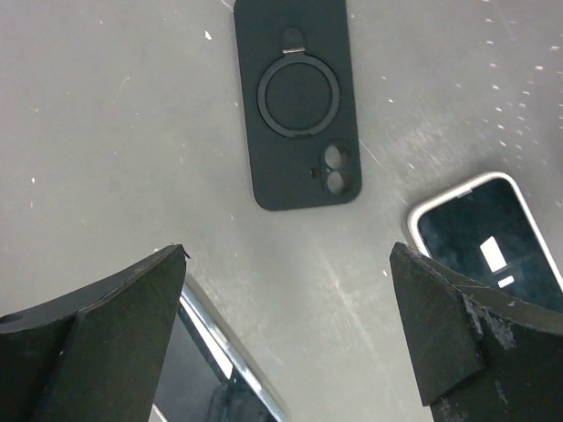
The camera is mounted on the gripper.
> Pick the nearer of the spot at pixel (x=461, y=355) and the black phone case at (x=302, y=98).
the spot at pixel (x=461, y=355)
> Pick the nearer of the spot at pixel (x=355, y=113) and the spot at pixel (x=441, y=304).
the spot at pixel (x=441, y=304)
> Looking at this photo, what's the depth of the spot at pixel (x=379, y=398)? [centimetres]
approximately 26.5 centimetres
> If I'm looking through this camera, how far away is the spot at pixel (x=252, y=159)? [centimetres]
approximately 24.5 centimetres
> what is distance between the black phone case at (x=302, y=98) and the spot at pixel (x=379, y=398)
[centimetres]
approximately 22.5 centimetres
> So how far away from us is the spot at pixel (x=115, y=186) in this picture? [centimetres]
approximately 26.3 centimetres
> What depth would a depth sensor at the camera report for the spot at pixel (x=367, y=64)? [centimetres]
approximately 24.5 centimetres
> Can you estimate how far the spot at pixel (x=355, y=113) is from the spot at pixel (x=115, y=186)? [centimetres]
approximately 18.1 centimetres
